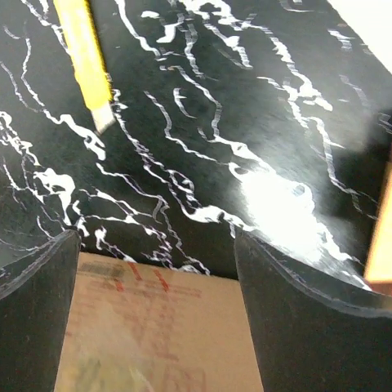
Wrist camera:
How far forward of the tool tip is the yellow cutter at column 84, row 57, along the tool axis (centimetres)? About 17.1 centimeters.
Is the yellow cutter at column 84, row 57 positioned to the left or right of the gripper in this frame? Left.
